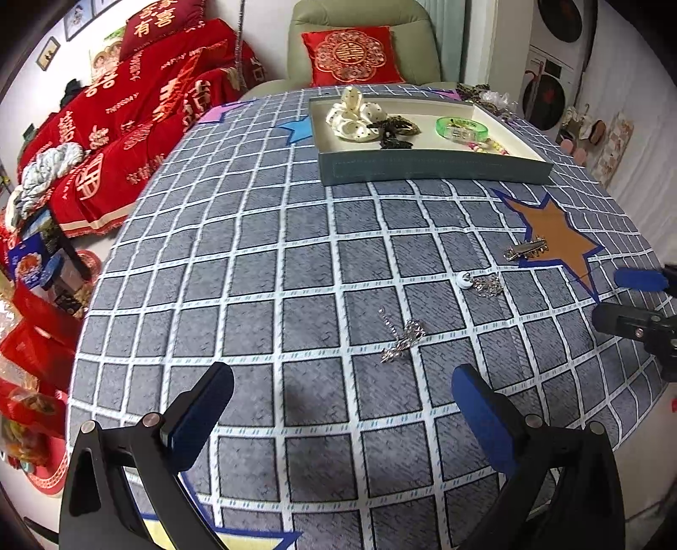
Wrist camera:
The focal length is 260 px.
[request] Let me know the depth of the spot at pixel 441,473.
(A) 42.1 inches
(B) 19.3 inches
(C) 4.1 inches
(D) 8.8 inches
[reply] C
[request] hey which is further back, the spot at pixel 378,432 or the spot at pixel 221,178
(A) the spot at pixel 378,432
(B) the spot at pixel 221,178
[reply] B
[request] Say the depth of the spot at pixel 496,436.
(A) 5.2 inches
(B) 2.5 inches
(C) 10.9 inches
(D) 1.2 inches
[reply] B
